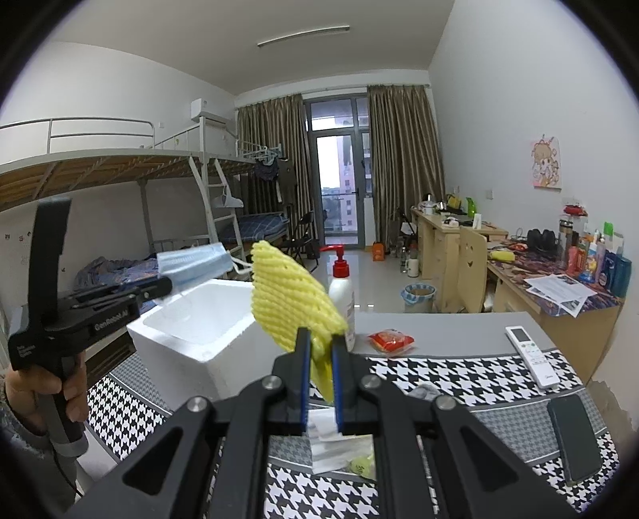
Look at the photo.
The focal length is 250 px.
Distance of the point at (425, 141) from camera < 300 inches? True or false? true
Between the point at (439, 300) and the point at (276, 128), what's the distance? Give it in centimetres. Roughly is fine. 334 centimetres
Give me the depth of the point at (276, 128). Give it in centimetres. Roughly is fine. 331 centimetres
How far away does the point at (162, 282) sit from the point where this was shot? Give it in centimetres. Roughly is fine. 19 centimetres
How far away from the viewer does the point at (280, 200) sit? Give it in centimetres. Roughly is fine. 329 centimetres
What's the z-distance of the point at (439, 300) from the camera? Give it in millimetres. 1705 millimetres
